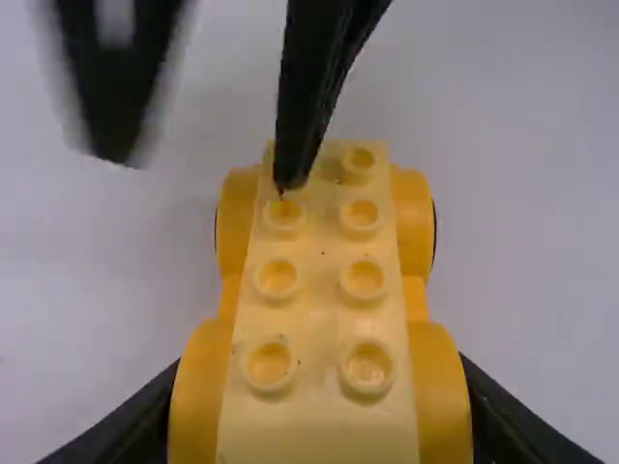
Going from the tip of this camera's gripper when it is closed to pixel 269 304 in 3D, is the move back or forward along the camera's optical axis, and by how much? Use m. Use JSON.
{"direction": "back", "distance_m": 0.026}

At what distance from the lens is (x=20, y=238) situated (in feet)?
0.425

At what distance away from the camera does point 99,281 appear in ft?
0.392

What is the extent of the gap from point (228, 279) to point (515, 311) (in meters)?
0.084

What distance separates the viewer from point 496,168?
14.7 cm

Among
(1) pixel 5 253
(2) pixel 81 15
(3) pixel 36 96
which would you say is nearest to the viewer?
(2) pixel 81 15

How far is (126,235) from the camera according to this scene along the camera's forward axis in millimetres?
130

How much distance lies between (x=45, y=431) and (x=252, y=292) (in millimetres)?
73

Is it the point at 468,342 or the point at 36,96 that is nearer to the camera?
the point at 468,342

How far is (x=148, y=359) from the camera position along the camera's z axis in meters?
0.105

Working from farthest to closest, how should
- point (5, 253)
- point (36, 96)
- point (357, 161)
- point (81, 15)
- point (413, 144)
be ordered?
point (36, 96), point (413, 144), point (5, 253), point (357, 161), point (81, 15)

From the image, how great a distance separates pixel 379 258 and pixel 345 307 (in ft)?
0.041

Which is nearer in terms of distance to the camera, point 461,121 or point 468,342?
point 468,342

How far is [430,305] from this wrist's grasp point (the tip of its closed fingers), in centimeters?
4.1

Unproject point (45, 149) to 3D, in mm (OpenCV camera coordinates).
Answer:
(-114, -36, 156)

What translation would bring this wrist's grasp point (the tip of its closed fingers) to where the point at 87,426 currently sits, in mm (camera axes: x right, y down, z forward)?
(-59, 14, 0)

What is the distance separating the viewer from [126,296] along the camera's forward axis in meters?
0.116

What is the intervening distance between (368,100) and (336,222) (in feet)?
0.375

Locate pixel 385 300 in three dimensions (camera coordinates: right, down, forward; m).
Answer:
(0.012, 0.012, 0.069)

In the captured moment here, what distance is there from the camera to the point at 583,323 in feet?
0.360

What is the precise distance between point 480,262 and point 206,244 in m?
0.091

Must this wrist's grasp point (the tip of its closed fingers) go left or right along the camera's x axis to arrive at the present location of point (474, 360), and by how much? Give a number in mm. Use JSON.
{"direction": "right", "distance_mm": 43}

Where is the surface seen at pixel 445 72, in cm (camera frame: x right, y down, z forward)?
(6.3, -8.1, 18.6)

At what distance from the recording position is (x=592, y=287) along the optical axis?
0.117m

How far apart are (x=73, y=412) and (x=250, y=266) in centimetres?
6.9

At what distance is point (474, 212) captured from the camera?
0.134m

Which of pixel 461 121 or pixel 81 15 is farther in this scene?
pixel 461 121
